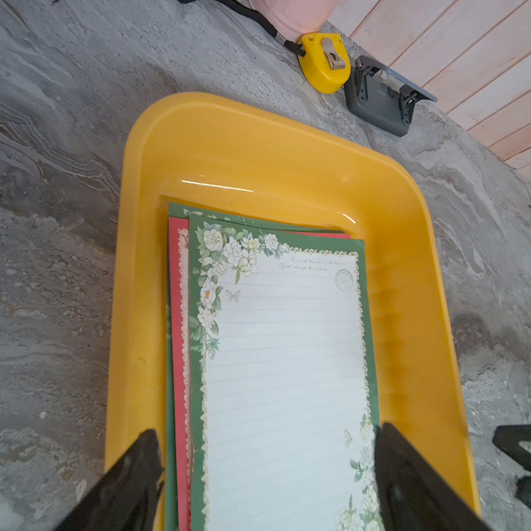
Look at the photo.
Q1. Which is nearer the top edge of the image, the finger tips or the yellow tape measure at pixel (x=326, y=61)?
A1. the yellow tape measure at pixel (x=326, y=61)

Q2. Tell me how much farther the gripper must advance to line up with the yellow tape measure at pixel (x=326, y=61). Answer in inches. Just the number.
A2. 12.0

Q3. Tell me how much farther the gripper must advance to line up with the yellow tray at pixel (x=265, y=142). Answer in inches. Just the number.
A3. 6.4

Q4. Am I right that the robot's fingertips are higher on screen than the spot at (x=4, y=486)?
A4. yes

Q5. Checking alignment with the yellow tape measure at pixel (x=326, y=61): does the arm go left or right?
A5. right

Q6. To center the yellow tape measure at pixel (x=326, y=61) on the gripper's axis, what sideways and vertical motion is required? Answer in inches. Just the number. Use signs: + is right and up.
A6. (2.4, 4.8)

